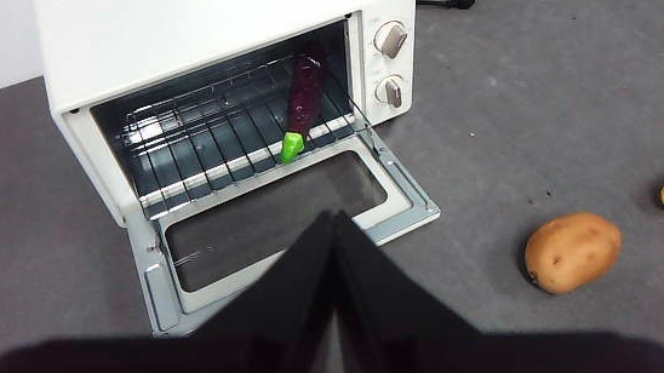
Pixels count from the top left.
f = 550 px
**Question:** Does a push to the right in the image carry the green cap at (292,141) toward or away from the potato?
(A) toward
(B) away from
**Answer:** A

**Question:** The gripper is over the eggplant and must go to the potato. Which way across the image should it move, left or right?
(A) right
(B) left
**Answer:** A

